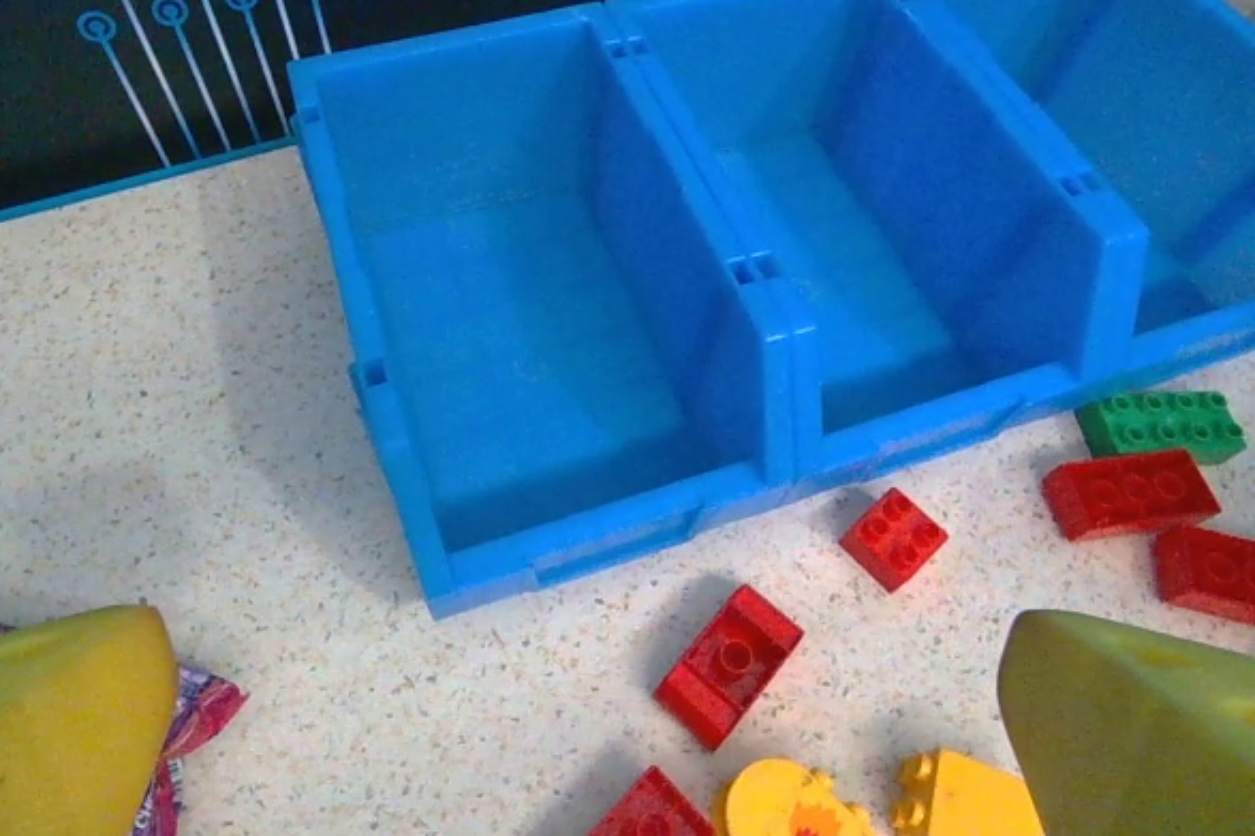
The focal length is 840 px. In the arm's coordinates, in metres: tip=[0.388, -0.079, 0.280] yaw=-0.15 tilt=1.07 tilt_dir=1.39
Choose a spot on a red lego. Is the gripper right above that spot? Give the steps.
Red lego: pixel (738, 651)
Going straight down, the gripper lands at: (549, 831)
Error right in the image ≈ 0.075 m
Error up in the image ≈ 0.065 m
Image right, in the arm's axes = (cos(yaw), sin(yaw)) = (cos(-0.15), sin(-0.15)) = (0.989, -0.149)
Image up, in the arm's axes = (-sin(yaw), cos(yaw)) = (0.149, 0.989)
Move = error right × image right + error up × image up = 0.075 × (0.989, -0.149) + 0.065 × (0.149, 0.989) = (0.084, 0.053) m
Goal = tip + move = (0.388, -0.079) + (0.084, 0.053) = (0.472, -0.026) m
Distance to move = √(0.084² + 0.053²) = 0.099 m
Lined up (within 0.02 m)? 0.099 ≥ 0.02, so no
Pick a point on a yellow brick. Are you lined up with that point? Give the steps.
Yellow brick: pixel (967, 811)
Going straight down, the gripper lands at: (549, 831)
Error right in the image ≈ 0.149 m
Error up in the image ≈ 0.006 m
Image right, in the arm's axes = (cos(yaw), sin(yaw)) = (cos(-0.15), sin(-0.15)) = (0.989, -0.149)
Image up, in the arm's axes = (-sin(yaw), cos(yaw)) = (0.149, 0.989)
Move = error right × image right + error up × image up = 0.149 × (0.989, -0.149) + 0.006 × (0.149, 0.989) = (0.148, -0.016) m
Goal = tip + move = (0.388, -0.079) + (0.148, -0.016) = (0.536, -0.095) m
Distance to move = √(0.148² + (-0.016)²) = 0.149 m
Lined up (within 0.02 m)? 0.149 ≥ 0.02, so no
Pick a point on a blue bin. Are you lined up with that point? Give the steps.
Blue bin: pixel (702, 255)
Going straight down, the gripper lands at: (549, 831)
Error right in the image ≈ 0.055 m
Error up in the image ≈ 0.197 m
Image right, in the arm's axes = (cos(yaw), sin(yaw)) = (cos(-0.15), sin(-0.15)) = (0.989, -0.149)
Image up, in the arm's axes = (-sin(yaw), cos(yaw)) = (0.149, 0.989)
Move = error right × image right + error up × image up = 0.055 × (0.989, -0.149) + 0.197 × (0.149, 0.989) = (0.084, 0.187) m
Goal = tip + move = (0.388, -0.079) + (0.084, 0.187) = (0.472, 0.108) m
Distance to move = √(0.084² + 0.187²) = 0.205 m
Lined up (within 0.02 m)? 0.205 ≥ 0.02, so no
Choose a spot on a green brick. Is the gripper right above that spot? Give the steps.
Green brick: pixel (1157, 420)
Going straight down, the gripper lands at: (549, 831)
Error right in the image ≈ 0.287 m
Error up in the image ≈ 0.173 m
Image right, in the arm's axes = (cos(yaw), sin(yaw)) = (cos(-0.15), sin(-0.15)) = (0.989, -0.149)
Image up, in the arm's axes = (-sin(yaw), cos(yaw)) = (0.149, 0.989)
Move = error right × image right + error up × image up = 0.287 × (0.989, -0.149) + 0.173 × (0.149, 0.989) = (0.310, 0.128) m
Goal = tip + move = (0.388, -0.079) + (0.310, 0.128) = (0.698, 0.049) m
Distance to move = √(0.310² + 0.128²) = 0.335 m
Lined up (within 0.02 m)? 0.335 ≥ 0.02, so no
